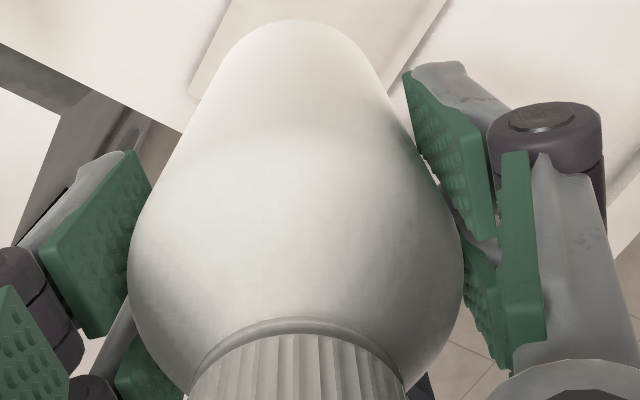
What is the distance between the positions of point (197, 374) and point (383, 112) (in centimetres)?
7.1

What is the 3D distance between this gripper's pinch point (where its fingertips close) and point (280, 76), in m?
0.036

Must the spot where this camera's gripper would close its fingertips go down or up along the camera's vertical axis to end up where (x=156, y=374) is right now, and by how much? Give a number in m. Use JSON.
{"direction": "down", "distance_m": 0.029}

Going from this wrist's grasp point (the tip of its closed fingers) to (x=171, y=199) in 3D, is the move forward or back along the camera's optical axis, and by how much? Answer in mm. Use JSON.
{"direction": "back", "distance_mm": 34}

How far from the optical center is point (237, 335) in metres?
0.077

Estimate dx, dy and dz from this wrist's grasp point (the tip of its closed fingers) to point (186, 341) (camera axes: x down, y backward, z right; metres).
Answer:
(0.015, 0.041, -0.015)

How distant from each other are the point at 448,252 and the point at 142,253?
2.10 inches

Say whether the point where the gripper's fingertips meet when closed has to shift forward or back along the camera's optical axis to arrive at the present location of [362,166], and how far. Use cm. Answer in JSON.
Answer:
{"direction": "back", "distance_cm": 3.6}

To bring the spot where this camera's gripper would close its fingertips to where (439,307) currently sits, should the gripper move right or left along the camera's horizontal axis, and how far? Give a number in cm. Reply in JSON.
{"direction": "right", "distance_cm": 2.6}

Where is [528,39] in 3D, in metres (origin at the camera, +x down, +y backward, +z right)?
(-0.120, -0.423, 0.156)

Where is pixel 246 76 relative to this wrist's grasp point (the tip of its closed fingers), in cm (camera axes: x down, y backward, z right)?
(-3.8, -0.9, -1.2)

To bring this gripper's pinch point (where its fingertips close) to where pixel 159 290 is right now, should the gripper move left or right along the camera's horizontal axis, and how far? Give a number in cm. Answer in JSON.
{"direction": "left", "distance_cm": 2.1}

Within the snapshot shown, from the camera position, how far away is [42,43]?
0.413 meters

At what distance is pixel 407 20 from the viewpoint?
40.0 cm

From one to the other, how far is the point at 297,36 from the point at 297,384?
13.1 centimetres

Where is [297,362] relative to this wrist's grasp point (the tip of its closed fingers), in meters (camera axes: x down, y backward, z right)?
(0.012, 0.060, 0.003)

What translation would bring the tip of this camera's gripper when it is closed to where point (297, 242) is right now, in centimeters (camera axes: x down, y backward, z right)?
(-0.1, 4.4, 0.2)

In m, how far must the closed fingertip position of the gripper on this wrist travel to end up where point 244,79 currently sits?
0.039

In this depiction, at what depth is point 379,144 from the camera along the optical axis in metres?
0.099

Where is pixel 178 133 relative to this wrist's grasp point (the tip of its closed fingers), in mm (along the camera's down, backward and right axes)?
(-166, -1213, -331)
